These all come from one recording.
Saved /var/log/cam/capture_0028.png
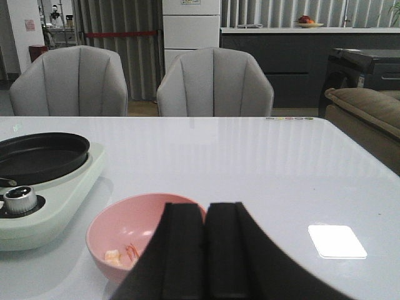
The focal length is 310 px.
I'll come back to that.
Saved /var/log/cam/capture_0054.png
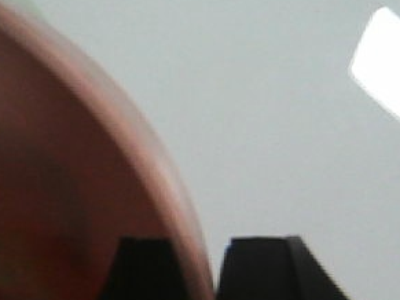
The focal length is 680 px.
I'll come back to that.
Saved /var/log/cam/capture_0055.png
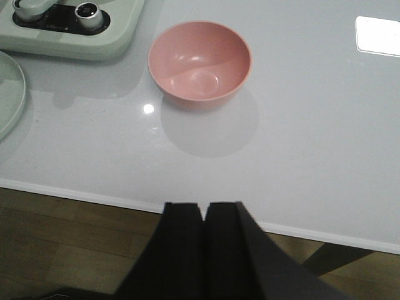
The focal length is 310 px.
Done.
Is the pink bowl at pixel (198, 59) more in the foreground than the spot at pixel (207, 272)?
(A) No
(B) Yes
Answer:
A
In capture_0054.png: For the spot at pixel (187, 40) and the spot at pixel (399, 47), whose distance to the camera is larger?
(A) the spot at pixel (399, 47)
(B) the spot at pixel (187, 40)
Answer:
A
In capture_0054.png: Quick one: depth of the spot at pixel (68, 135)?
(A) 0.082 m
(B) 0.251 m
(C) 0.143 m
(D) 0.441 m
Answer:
C
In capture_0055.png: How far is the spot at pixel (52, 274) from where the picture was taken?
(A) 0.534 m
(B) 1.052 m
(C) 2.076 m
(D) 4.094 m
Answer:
B
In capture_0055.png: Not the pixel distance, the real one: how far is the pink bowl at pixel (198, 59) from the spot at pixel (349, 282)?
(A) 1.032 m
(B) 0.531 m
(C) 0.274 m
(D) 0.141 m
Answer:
A
